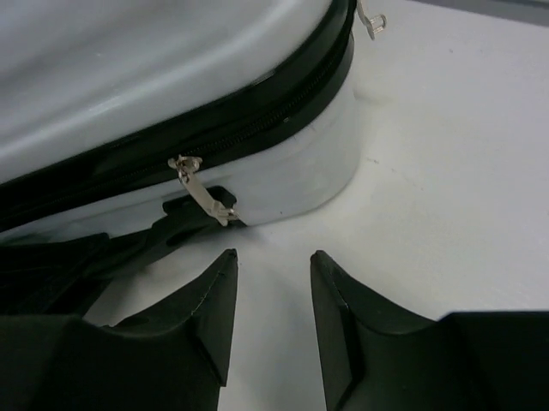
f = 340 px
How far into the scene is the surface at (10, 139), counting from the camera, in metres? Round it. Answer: The surface at (10, 139) sits about 0.14m away.
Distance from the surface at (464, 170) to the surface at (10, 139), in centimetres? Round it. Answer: 26cm or so.
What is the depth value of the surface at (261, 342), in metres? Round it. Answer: 0.23m.
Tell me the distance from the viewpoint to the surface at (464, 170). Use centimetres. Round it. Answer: Around 24cm.
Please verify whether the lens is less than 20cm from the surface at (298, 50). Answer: yes
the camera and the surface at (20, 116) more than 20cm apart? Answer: no
